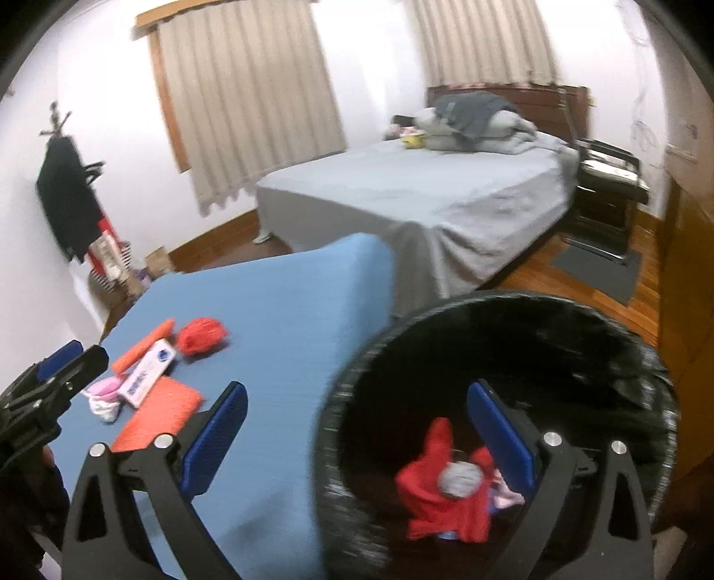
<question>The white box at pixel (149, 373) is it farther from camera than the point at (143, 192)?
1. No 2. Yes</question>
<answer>1</answer>
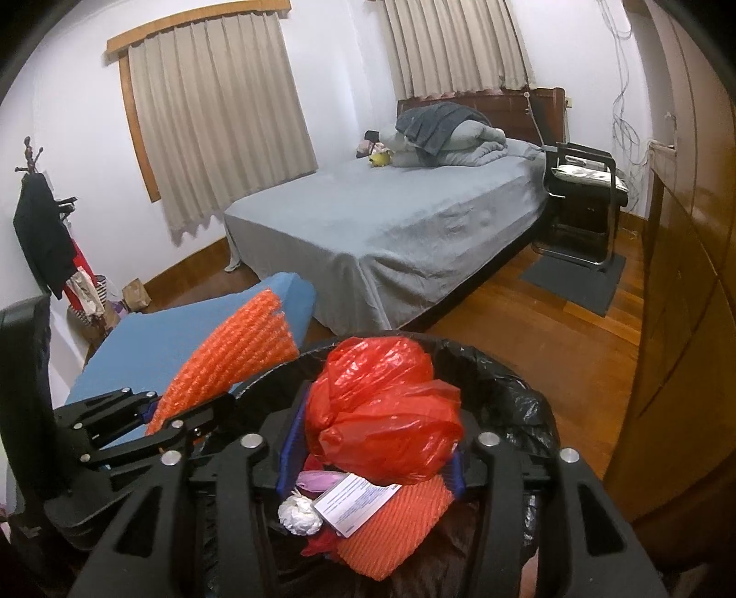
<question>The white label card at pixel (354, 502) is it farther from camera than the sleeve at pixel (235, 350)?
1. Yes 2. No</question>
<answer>1</answer>
